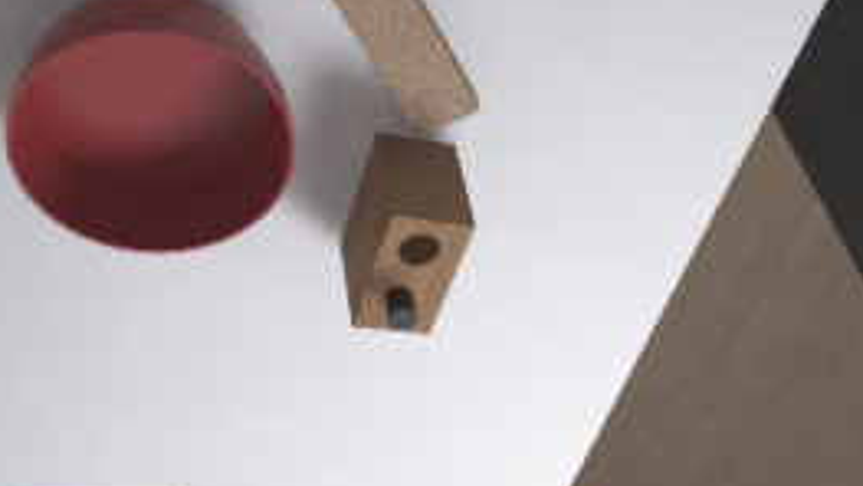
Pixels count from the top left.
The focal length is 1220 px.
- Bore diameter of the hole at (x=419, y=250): 1.8cm
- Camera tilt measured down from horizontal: 46°
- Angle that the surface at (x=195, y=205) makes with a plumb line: 11°
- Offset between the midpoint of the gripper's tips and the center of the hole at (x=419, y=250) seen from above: 22.3cm
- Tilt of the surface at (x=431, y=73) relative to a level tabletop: 1°
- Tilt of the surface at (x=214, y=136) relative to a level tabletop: 0°
